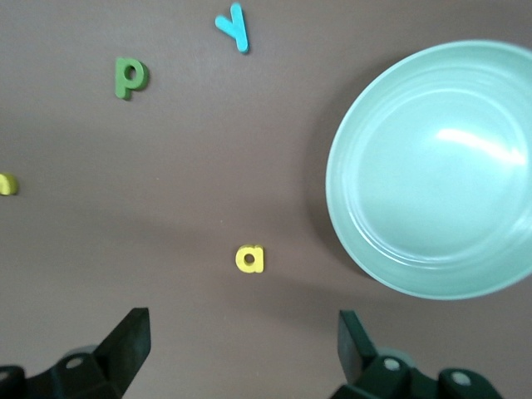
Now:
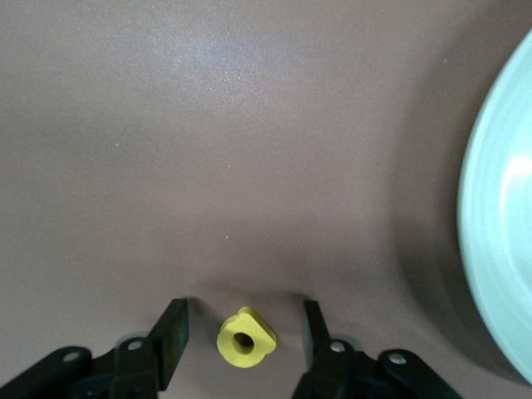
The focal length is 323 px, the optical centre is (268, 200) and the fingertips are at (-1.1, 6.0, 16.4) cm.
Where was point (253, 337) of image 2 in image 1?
[255, 255]
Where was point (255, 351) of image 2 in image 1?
[255, 263]
